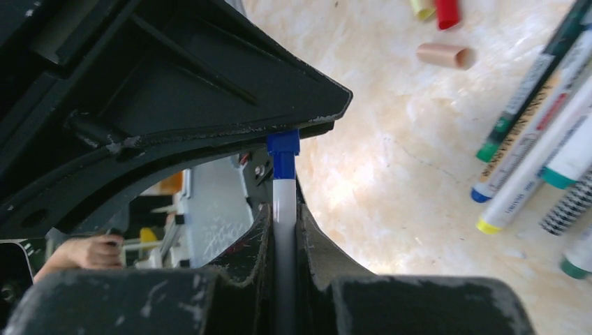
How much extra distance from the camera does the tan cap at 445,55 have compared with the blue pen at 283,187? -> 2.6in.
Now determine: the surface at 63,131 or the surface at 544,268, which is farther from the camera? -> The surface at 544,268.
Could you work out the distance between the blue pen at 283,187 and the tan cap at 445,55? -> 5.5in.
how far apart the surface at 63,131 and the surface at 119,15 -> 1.6in.
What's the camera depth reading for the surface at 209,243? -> 23.5in.
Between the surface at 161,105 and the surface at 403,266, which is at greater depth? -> The surface at 403,266.
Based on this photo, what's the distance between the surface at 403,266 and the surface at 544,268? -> 3.5in.
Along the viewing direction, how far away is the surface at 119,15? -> 3.6in.
